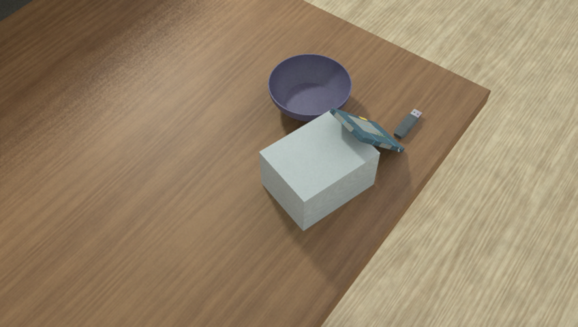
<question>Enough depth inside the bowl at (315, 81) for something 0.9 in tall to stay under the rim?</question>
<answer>yes</answer>
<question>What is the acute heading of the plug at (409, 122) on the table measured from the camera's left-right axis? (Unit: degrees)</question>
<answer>about 53 deg</answer>
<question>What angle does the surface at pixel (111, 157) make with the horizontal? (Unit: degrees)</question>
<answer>about 0 deg</answer>
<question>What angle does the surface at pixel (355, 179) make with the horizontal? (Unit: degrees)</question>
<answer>about 90 deg</answer>
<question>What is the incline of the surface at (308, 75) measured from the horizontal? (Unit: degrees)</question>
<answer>about 43 deg</answer>
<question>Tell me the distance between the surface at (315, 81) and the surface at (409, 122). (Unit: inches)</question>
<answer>about 5.6 in</answer>
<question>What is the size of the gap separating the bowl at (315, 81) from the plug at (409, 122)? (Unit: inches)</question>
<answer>about 2.8 in</answer>
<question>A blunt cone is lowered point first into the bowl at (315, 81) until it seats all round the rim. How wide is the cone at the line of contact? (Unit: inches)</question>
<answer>about 4.2 in</answer>
